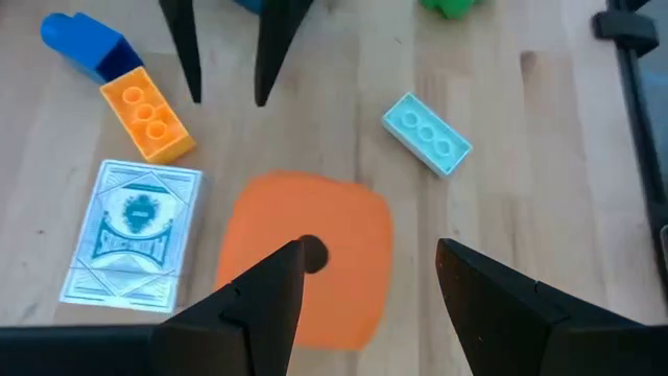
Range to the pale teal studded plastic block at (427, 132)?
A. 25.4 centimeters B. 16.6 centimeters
A
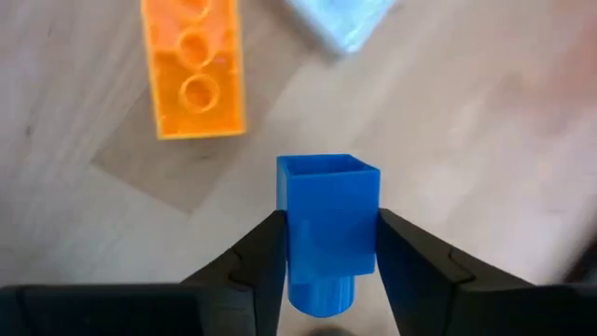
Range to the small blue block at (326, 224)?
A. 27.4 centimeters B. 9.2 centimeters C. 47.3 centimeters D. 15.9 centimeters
B
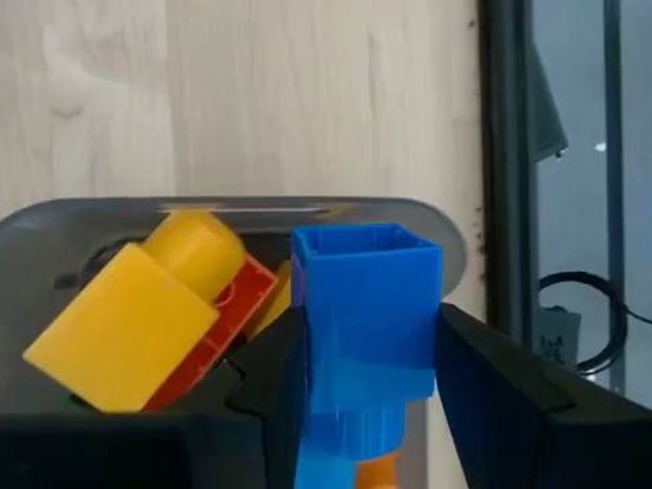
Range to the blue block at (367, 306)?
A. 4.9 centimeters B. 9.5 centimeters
B
